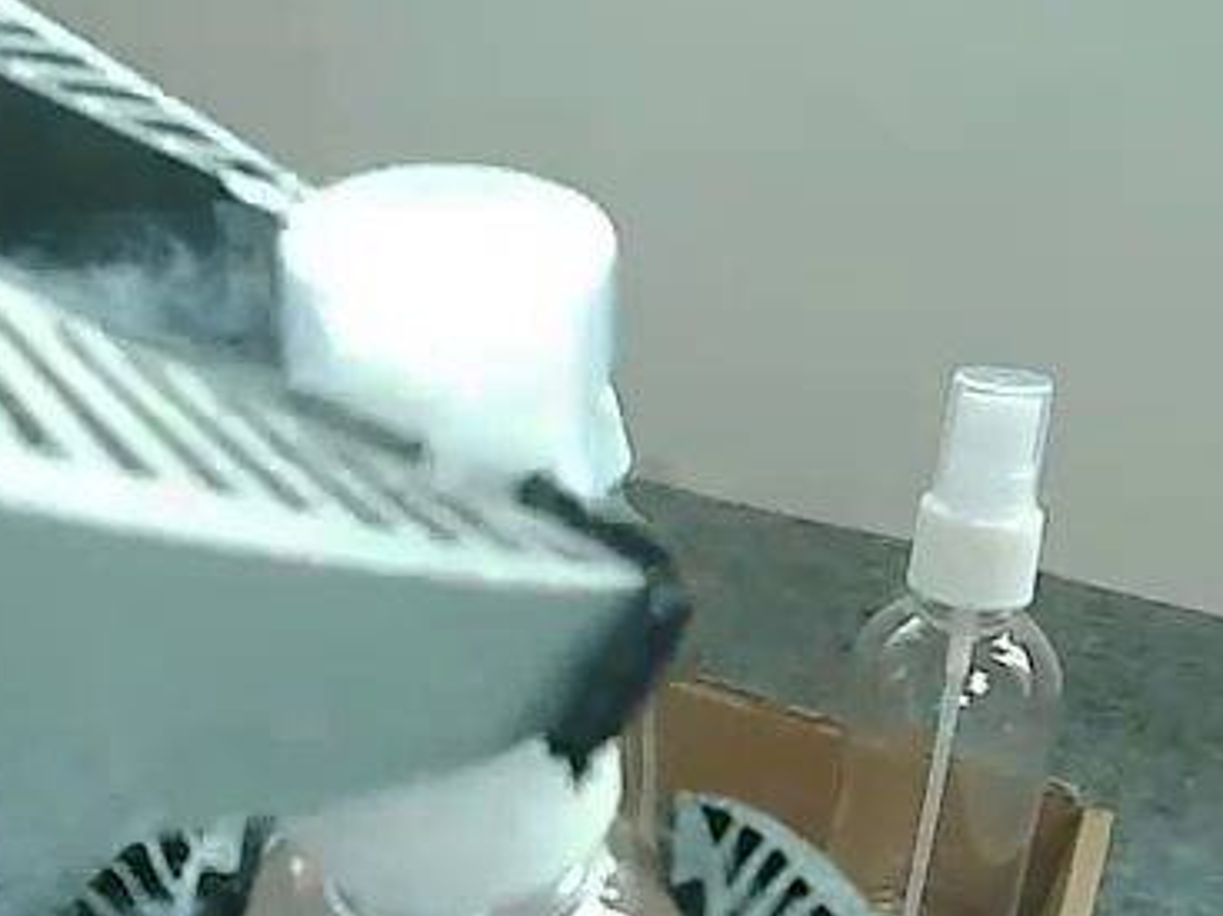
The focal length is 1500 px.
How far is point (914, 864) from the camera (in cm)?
31.3
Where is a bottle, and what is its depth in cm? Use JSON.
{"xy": [954, 687], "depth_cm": 28.8}
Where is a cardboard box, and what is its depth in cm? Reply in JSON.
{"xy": [724, 741], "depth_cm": 36.2}
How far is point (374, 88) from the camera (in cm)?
51.8
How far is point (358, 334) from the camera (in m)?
0.08
